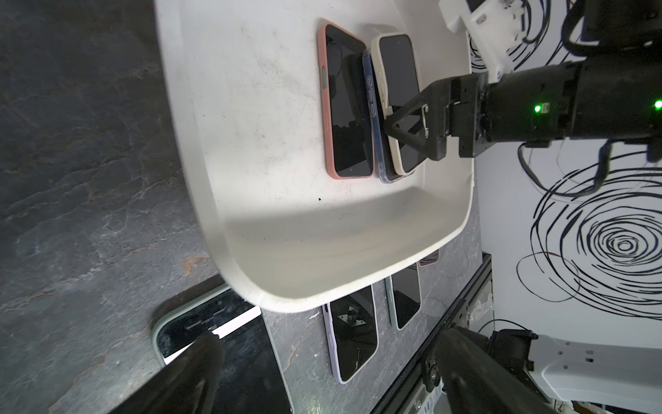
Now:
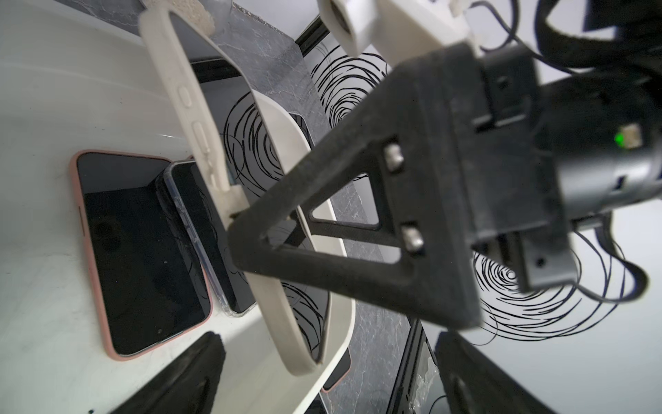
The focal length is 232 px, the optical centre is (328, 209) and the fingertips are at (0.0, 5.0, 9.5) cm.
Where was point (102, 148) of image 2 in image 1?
[335, 22]
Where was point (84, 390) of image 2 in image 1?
[317, 185]
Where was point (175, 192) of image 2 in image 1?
[369, 71]
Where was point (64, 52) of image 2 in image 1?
out of view
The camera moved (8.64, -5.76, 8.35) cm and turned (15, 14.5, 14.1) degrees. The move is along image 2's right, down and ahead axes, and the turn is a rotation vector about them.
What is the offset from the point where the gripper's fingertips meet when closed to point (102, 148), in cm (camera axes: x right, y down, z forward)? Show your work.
Match in image 1: (335, 22)
Lens distortion: small
With the camera's turn undone = (335, 22) rotated by (-15, -14.5, -14.1) degrees = (245, 110)
Shift in x = 245 - 102 = 143 px
Pixels from centre = 245 - 328 = -83 px
Depth = (focal length · move right - pixels from centre · move ahead) / shift = (232 · 8.64 - (-83) · 8.35) / 143 = (2004.48 - (-693.05)) / 143 = 2697.53 / 143 = 18.9 cm
Right of the camera ≈ -18.6 cm
Down from the camera ≈ -4.7 cm
From the fingertips = (right, down, depth) - fingertips = (-18.6, -4.7, 18.9) - (0.0, 5.0, 9.5) = (-18.6, -9.7, 9.4) cm
Between the fingers? no
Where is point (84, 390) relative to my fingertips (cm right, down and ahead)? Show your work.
Match in image 1: (317, 185)
Lens distortion: small
With the camera's turn undone = (317, 185) rotated by (-15, -14.5, -14.1) degrees = (258, 257)
Shift in x = 258 - 84 = 174 px
Pixels from centre = 258 - 328 = -70 px
Depth = (focal length · move right - pixels from centre · move ahead) / shift = (232 · 8.64 - (-70) · 8.35) / 174 = (2004.48 - (-584.5)) / 174 = 2588.98 / 174 = 14.9 cm
Right of the camera ≈ -15.8 cm
Down from the camera ≈ 11.0 cm
From the fingertips = (right, down, depth) - fingertips = (-15.8, 11.0, 14.9) - (0.0, 5.0, 9.5) = (-15.8, 6.0, 5.4) cm
Between the fingers? no
